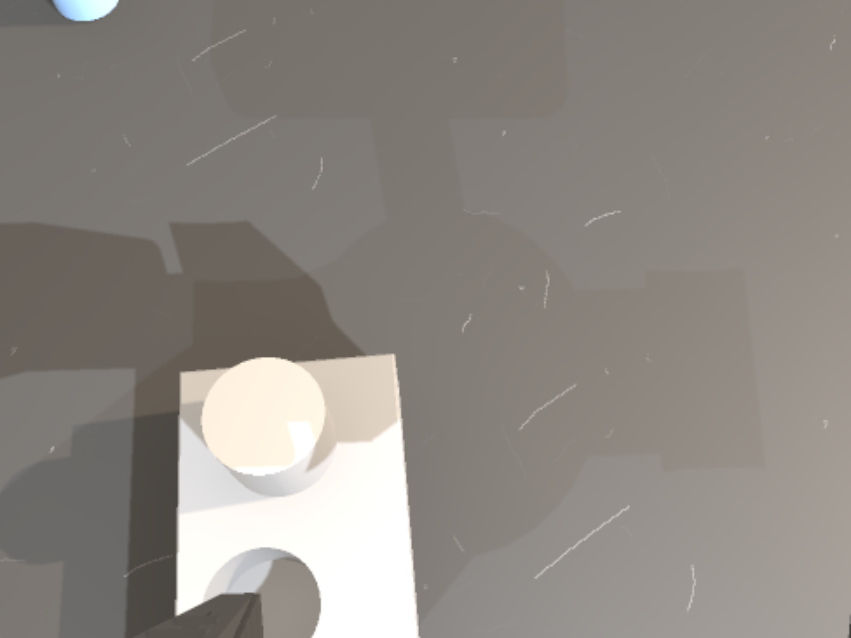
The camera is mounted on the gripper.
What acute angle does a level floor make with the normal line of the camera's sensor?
About 67°
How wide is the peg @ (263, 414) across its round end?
About 1 inch
